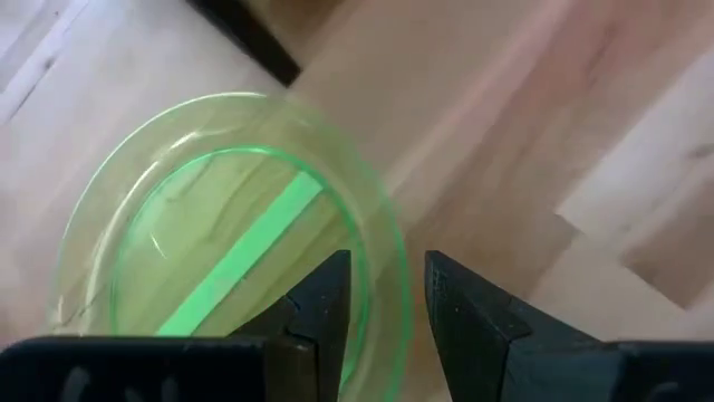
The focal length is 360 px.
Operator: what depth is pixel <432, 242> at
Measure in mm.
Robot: 141 mm
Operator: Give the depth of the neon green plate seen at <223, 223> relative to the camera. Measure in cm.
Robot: 16 cm
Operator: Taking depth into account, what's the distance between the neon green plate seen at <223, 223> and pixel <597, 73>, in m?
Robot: 0.17 m
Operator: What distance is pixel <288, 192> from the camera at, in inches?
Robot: 6 in
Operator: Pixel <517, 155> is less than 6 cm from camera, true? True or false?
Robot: false
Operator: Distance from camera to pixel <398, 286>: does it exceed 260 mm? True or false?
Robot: false
